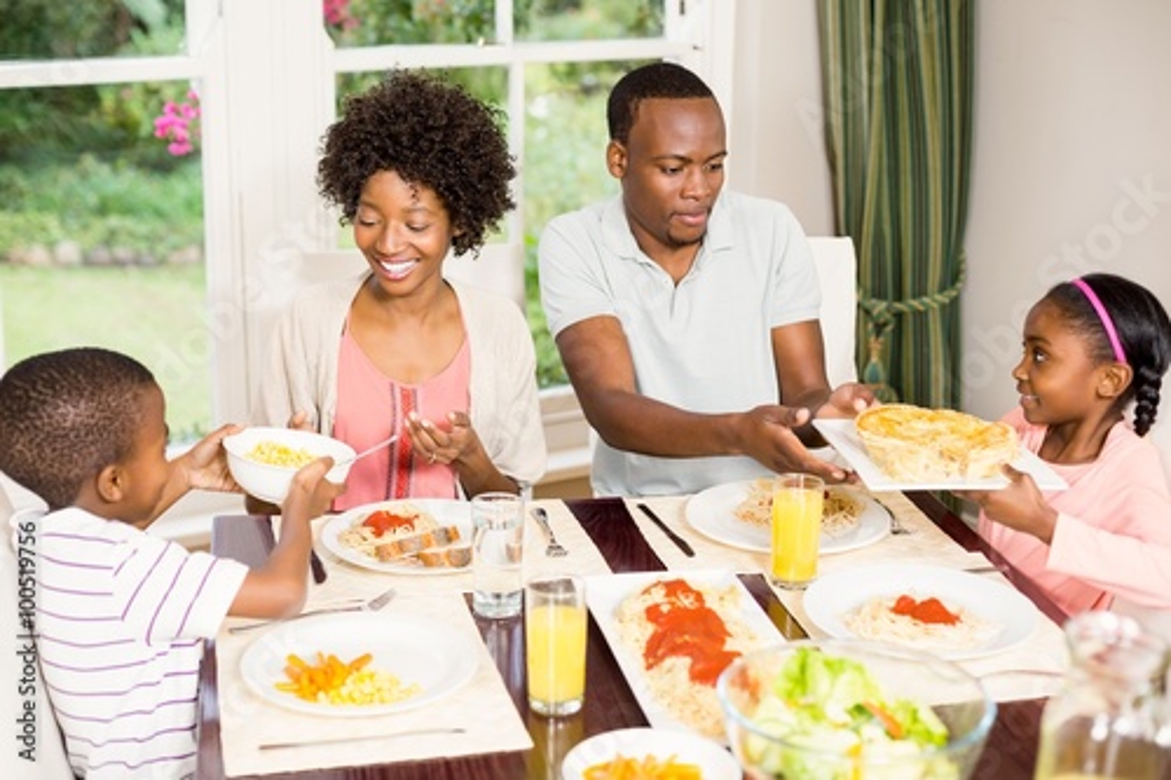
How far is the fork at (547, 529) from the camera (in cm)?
204.1
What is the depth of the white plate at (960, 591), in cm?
184.1
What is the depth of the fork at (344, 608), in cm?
181.9
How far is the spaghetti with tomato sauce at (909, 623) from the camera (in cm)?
172.2
